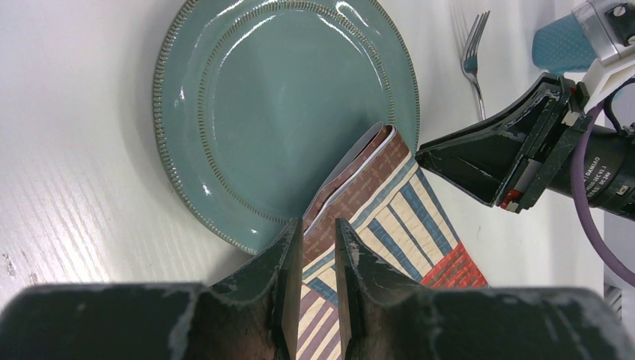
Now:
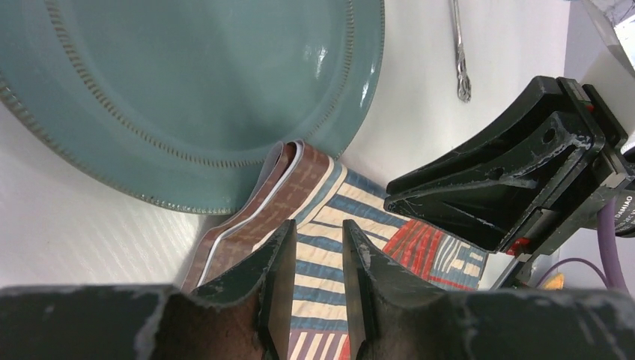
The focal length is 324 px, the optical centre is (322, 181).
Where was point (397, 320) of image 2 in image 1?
on the gripper
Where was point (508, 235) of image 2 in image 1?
moved
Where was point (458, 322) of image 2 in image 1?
on the gripper
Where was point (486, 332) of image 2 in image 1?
on the gripper
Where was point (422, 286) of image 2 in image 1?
on the gripper
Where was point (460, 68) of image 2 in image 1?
hidden
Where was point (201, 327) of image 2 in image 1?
on the gripper
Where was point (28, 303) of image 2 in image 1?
on the gripper
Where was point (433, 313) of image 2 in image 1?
on the gripper
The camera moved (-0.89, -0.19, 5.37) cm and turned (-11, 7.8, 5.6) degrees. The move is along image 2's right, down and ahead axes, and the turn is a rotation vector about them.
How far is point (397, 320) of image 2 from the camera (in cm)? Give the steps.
Match in image 1: it moves with the camera, so can't triangulate
Depth by eye: about 4.5 cm
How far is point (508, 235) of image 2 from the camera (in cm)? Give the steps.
Match in image 1: it moved, so can't triangulate
Depth by eye: about 20.1 cm
